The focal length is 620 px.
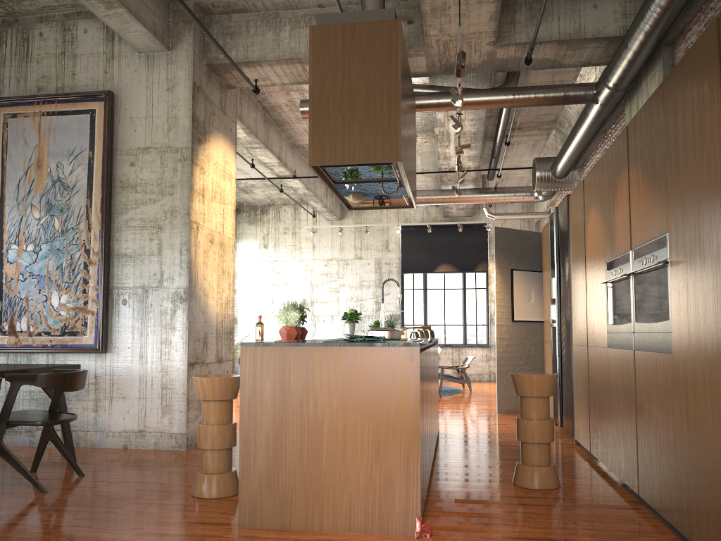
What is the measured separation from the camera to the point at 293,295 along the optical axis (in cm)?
1854

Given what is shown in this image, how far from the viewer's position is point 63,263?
7.41 m

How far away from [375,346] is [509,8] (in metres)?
5.01

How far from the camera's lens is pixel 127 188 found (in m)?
7.42

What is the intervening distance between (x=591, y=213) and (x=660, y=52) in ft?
6.39

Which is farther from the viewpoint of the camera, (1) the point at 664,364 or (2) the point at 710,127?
(1) the point at 664,364

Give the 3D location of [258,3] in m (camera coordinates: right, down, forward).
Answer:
(-1.22, -3.44, 7.48)

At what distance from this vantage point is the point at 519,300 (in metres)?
10.7

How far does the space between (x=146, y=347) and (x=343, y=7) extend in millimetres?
4685

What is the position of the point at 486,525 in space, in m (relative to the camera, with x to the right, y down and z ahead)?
(0.87, 1.62, 4.30)

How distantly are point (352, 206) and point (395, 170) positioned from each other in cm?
134

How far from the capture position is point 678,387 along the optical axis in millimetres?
3937

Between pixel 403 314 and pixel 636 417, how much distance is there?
43.4ft

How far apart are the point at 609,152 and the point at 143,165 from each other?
5147mm

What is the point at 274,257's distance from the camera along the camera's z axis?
18702mm

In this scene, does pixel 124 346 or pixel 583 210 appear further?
pixel 124 346

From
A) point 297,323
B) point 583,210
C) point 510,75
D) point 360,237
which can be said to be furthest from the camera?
point 360,237

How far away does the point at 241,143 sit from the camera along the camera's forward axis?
10998mm

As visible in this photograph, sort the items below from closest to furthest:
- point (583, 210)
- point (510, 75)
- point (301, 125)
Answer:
1. point (583, 210)
2. point (510, 75)
3. point (301, 125)

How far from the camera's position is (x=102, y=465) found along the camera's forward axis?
20.5 ft

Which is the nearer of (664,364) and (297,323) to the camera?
(664,364)

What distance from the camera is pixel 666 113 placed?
13.5ft

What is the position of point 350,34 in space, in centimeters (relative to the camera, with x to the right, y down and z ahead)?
(-7, -183, 444)
